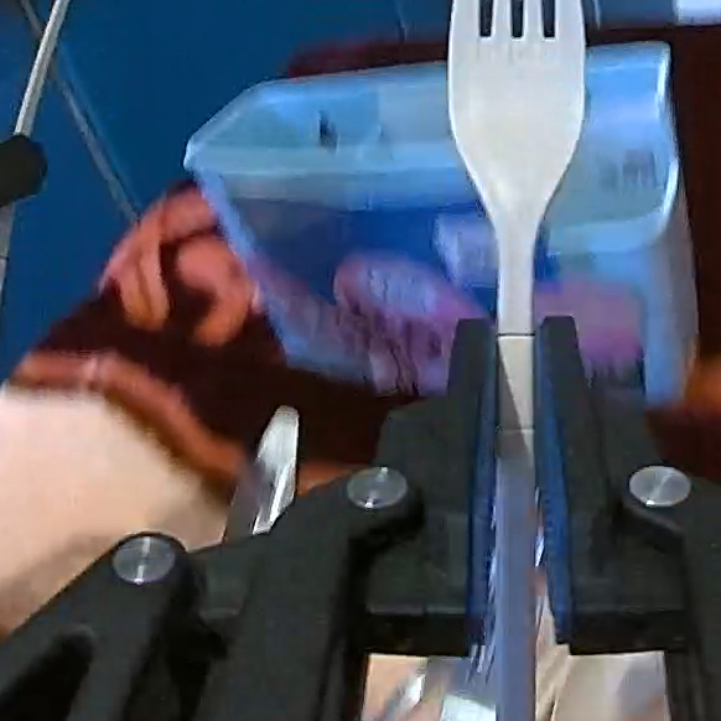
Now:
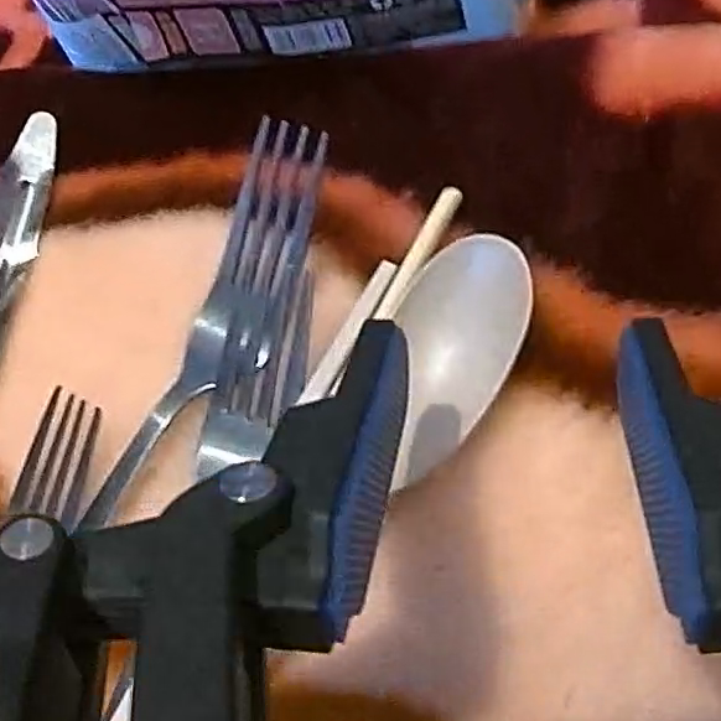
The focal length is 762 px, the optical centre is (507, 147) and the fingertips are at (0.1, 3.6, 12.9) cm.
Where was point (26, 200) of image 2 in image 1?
[275, 494]
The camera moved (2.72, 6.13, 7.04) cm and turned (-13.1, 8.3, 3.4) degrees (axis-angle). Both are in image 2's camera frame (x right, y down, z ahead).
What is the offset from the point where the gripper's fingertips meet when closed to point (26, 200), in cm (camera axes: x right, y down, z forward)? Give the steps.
Same point in image 1: (275, 494)
Lens distortion: too large to triangulate
Estimated depth ≈ 20.1 cm
Right of the camera ≈ -14.9 cm
Down from the camera ≈ 1.6 cm
From the fingertips = (right, down, depth) − fingertips = (-14.9, 1.6, 20.1) − (0.1, 3.6, 12.9) = (-15.0, -2.0, 7.2) cm
If I closed now, would that point be between the fingertips? no
